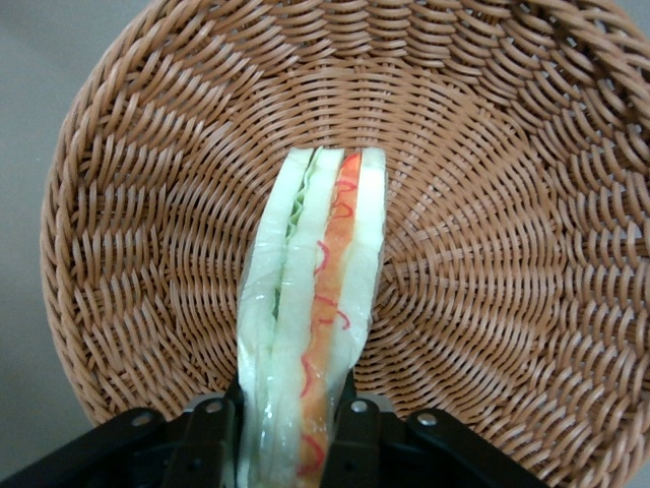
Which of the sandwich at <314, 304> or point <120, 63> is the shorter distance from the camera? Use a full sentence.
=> Looking at the sandwich at <314, 304> and point <120, 63>, what sits nearer the lens is the sandwich at <314, 304>.
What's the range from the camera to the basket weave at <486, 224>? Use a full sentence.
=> Along the camera's viewing axis, the basket weave at <486, 224> is 20.0 centimeters out.
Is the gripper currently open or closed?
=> Closed around an object
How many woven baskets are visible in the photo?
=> There is one woven basket.
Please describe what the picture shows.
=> A black gripper is holding a plastic-wrapped sandwich with green and orange fillings over a round, brown wicker basket on a grey surface.
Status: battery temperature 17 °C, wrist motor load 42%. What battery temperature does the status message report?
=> 17 °C
